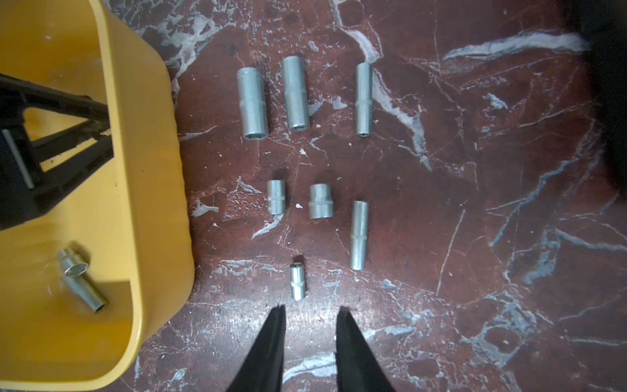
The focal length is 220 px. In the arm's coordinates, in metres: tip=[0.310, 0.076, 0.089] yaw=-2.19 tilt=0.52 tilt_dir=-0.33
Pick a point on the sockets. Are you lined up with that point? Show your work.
Sockets: pixel (295, 94)
Spot straight below the gripper: (326, 265)
Offset right in the image ≈ -0.021 m
Offset up in the image ≈ 0.119 m
Image right, in the arm's axes = (cos(yaw), sin(yaw)) = (cos(-2.19), sin(-2.19)) = (-0.580, -0.814)
Image up, in the arm's axes = (-sin(yaw), cos(yaw)) = (0.814, -0.580)
Move = offset right × image right + offset up × image up = -0.021 × (-0.580, -0.814) + 0.119 × (0.814, -0.580) = (0.109, -0.052) m
Goal = tip + move = (0.310, 0.076) + (0.109, -0.052) = (0.419, 0.024) m
Length of the move = √(0.109² + (-0.052)²) = 0.121 m
Lined up (within 0.02 m)? 0.121 ≥ 0.02, so no
